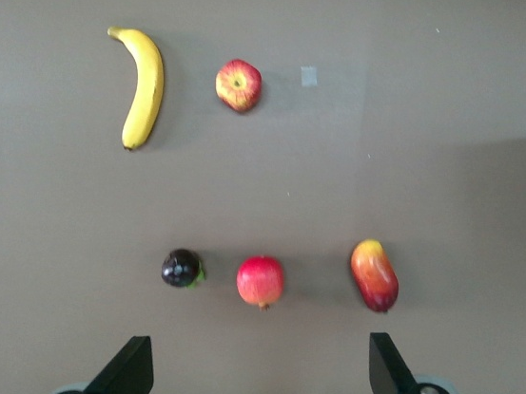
1. What does the apple at (238, 78) measure across? Reply in plain English.
Just about 6.8 centimetres.
